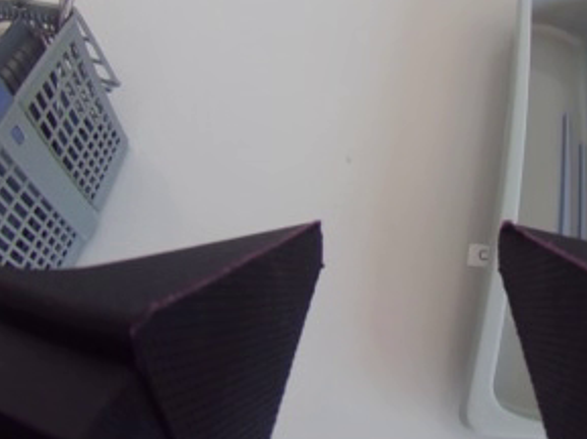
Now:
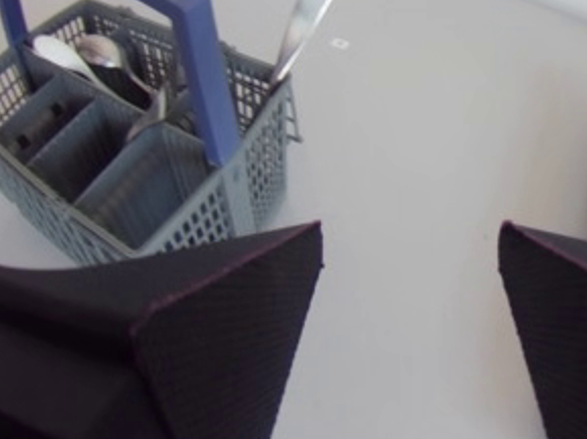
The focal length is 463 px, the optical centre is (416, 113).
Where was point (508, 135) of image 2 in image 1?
[375, 36]
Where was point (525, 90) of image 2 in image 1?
out of view
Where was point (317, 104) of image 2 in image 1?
[156, 45]
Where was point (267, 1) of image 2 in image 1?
out of view
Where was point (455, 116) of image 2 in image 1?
[311, 26]
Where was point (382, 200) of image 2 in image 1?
[227, 136]
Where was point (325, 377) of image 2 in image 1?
hidden
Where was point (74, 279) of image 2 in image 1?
on the gripper
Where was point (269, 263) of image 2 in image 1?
on the gripper
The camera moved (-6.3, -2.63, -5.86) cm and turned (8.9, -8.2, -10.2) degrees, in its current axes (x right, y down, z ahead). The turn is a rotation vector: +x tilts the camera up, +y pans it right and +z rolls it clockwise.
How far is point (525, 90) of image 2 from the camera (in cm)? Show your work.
Match in image 1: out of view, so can't triangulate
Depth ≈ 50.6 cm
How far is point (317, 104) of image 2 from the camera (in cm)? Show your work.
Match in image 1: (156, 45)
Lens distortion: too large to triangulate
Depth ≈ 43.4 cm
